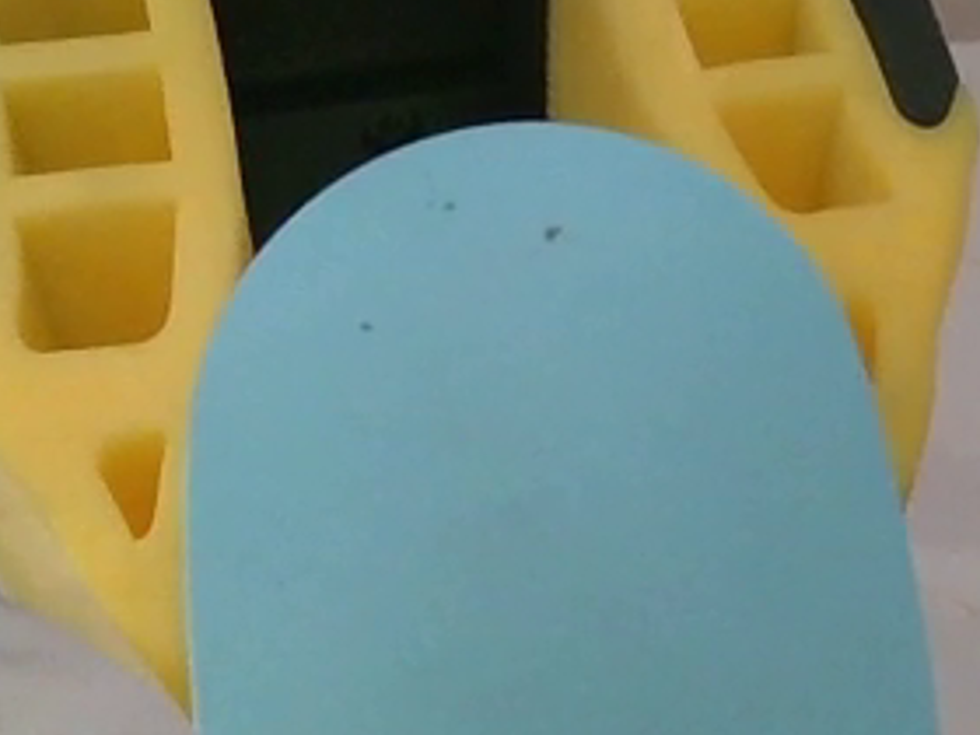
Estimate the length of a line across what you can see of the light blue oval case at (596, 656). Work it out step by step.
True size ≈ 3.8 cm
Edge pixels: (202, 713), (919, 611)
Apparent size = √((919 - 202)² + (713 - 611)²) = 724 px
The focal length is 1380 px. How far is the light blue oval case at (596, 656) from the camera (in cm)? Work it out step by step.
Distance from the camera = focal length · true size / apparent size = 1380 · 3.8 / 724 = 7.2 cm
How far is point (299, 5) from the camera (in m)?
0.137
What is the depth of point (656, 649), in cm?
7.1
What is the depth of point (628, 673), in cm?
7.1
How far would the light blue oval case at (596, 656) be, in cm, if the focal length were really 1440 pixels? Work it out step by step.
Distance from the camera = focal length · true size / apparent size = 1440 · 3.8 / 724 = 7.6 cm
